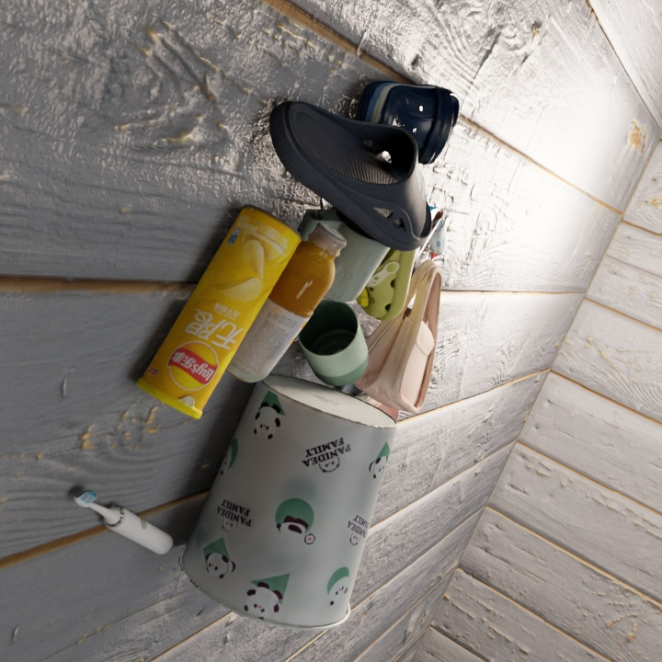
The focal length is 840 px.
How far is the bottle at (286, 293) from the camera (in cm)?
91.2
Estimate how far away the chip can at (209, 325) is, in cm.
84.7
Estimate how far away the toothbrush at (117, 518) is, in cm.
91.6
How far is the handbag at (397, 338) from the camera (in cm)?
130.2
